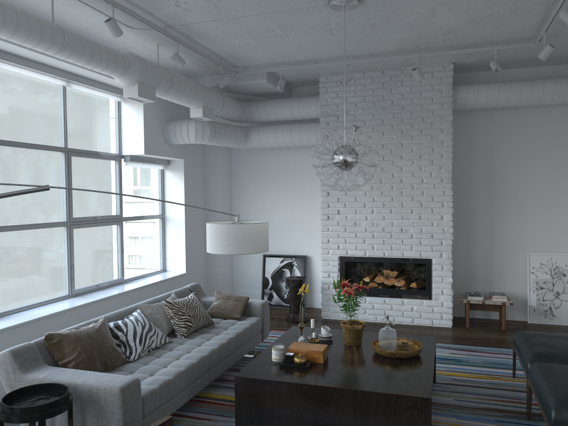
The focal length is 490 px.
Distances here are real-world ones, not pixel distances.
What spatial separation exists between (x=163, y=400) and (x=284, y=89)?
4734 millimetres

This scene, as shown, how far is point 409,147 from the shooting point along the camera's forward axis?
20.1 feet

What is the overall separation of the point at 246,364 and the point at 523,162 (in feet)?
14.0

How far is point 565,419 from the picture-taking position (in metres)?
2.75

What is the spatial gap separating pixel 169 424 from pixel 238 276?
4739 mm

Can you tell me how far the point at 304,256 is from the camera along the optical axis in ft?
23.5

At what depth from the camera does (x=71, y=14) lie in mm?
4225

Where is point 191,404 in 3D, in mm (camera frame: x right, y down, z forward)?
(-731, 1507, 3868)

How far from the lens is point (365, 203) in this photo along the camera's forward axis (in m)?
6.33

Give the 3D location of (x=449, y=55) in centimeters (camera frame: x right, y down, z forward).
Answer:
(189, -180, 561)

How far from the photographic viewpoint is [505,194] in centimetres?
634

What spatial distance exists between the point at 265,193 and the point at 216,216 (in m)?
0.81

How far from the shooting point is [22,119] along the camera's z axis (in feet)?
70.2

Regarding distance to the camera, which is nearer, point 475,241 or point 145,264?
point 475,241

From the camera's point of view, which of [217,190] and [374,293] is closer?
[374,293]

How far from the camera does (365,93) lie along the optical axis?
246 inches

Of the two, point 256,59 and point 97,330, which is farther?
point 256,59

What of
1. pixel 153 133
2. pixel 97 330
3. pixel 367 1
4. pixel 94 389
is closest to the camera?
pixel 94 389

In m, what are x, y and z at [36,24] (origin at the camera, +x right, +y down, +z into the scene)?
(-1.73, -1.32, 3.45)

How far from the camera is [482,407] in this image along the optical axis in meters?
3.75

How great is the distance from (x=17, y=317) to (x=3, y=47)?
234cm

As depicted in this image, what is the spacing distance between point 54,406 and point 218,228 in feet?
4.50

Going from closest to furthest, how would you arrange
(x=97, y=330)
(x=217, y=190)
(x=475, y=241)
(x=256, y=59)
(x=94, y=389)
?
1. (x=94, y=389)
2. (x=97, y=330)
3. (x=256, y=59)
4. (x=475, y=241)
5. (x=217, y=190)
